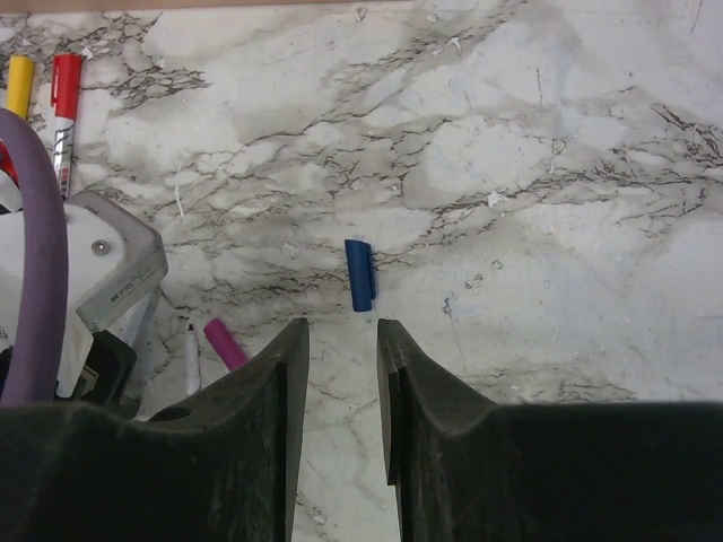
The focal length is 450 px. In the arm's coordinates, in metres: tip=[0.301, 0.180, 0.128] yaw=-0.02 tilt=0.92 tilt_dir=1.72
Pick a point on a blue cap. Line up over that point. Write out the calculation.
Blue cap: at (359, 274)
Going straight down, the gripper lands at: (390, 308)
Gap right in the image ≈ -0.015 m
Gap up in the image ≈ 0.020 m
Image right, in the arm's axes = (cos(yaw), sin(yaw)) = (cos(-0.02), sin(-0.02)) = (1.000, -0.020)
Image up, in the arm's axes = (-sin(yaw), cos(yaw)) = (0.020, 1.000)
Move = gap right × image right + gap up × image up = -0.015 × (1.000, -0.020) + 0.020 × (0.020, 1.000) = (-0.015, 0.020) m
New position = tip + move = (0.301, 0.180) + (-0.015, 0.020) = (0.286, 0.200) m
Distance to move = √((-0.015)² + 0.020²) = 0.025 m
Already lined up (within 0.02 m)? 0.025 ≥ 0.02, so no
